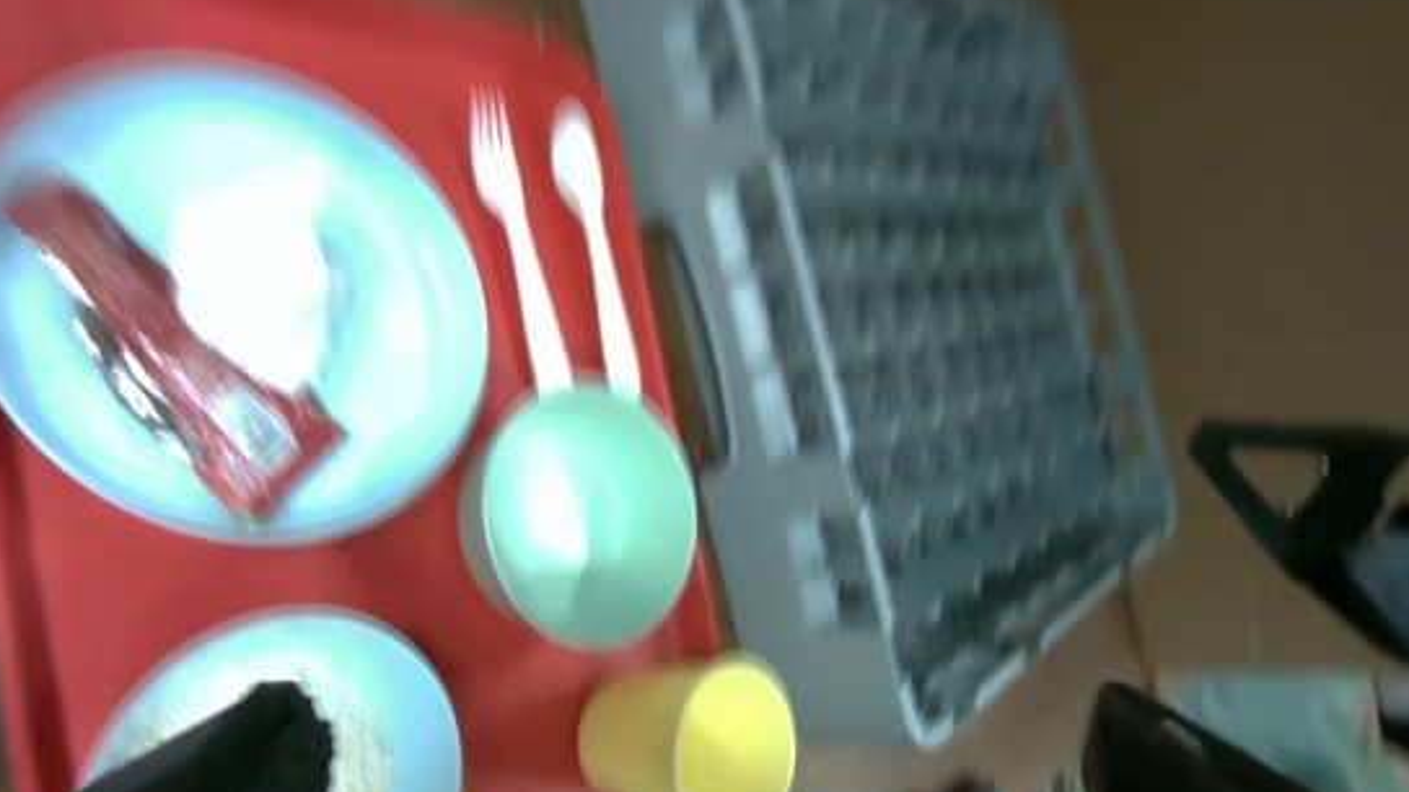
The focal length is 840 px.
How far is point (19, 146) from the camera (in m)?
0.280
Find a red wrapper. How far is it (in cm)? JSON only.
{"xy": [265, 433], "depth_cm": 32.1}
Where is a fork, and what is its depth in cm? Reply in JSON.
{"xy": [501, 187], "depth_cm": 41.9}
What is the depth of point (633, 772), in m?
0.363
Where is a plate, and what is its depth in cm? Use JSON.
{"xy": [154, 125], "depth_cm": 31.5}
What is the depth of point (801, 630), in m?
0.460
